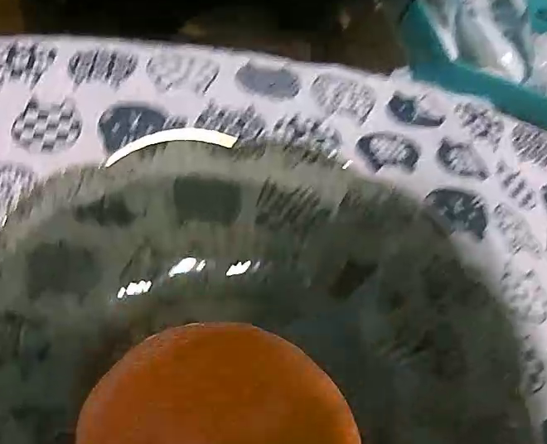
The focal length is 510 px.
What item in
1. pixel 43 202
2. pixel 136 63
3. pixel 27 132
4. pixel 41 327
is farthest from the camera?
pixel 136 63

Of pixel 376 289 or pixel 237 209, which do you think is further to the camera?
pixel 237 209

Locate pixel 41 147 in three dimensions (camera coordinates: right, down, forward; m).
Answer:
(-0.129, -0.046, 0.266)

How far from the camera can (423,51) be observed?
48.3 centimetres

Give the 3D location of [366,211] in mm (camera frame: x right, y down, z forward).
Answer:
(44, -6, 240)

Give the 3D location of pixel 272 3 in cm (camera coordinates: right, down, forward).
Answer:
(0.6, -31.5, 68.4)

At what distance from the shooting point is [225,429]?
80mm

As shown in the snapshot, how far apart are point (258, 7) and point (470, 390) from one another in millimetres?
653

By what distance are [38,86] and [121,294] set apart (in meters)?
0.142

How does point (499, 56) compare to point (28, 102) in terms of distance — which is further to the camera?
point (499, 56)

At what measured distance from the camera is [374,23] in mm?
564

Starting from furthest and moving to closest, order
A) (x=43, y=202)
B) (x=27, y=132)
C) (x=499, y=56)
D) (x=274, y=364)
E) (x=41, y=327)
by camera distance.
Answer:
(x=499, y=56), (x=27, y=132), (x=43, y=202), (x=41, y=327), (x=274, y=364)

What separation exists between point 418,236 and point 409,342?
0.161 ft

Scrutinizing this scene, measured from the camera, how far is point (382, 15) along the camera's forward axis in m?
0.545

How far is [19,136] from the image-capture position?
0.265 metres

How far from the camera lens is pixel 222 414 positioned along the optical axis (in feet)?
0.269

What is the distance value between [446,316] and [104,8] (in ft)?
2.231

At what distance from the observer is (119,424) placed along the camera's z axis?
8.4 cm

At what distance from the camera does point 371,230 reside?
0.789 ft

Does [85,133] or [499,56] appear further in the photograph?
[499,56]

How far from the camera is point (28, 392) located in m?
0.197

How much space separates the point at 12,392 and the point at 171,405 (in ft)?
0.504

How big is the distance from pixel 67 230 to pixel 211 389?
0.188 m
